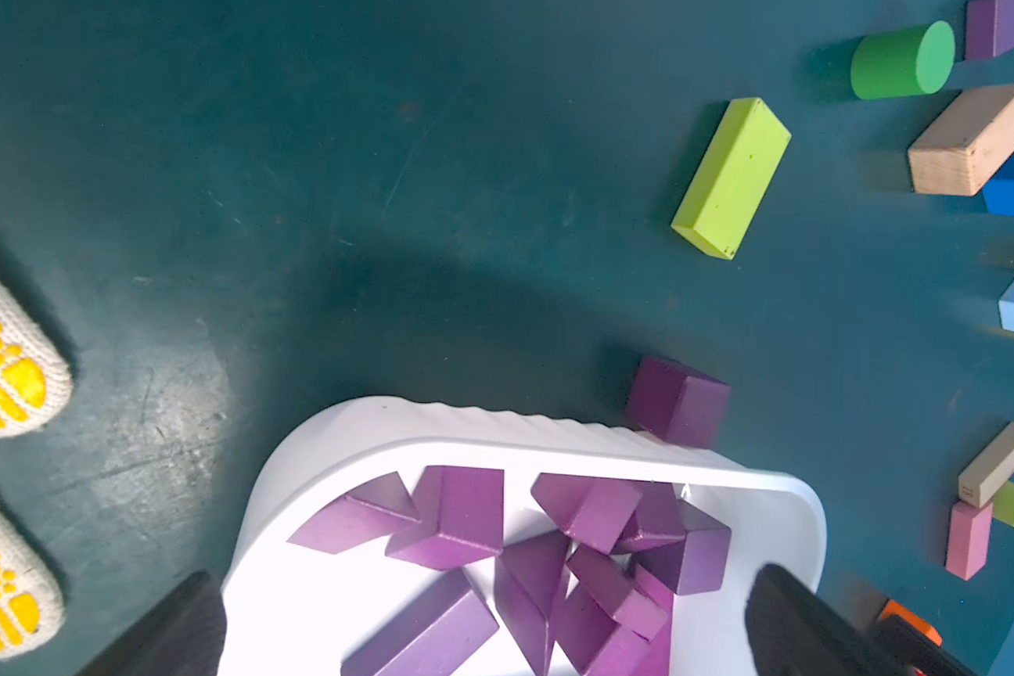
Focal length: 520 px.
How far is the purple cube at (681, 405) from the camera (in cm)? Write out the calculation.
Physical size ≈ 4.1 cm
Opposite edges: (632, 386), (720, 421)
Size in pixels = √((720 - 632)² + (421 - 386)²) = 95 px
Distance = focal length × physical size / size in pixels = 520 × 4.1 / 95 = 22.4 cm
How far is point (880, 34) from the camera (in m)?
0.26
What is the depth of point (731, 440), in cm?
28.8
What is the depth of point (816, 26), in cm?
24.9
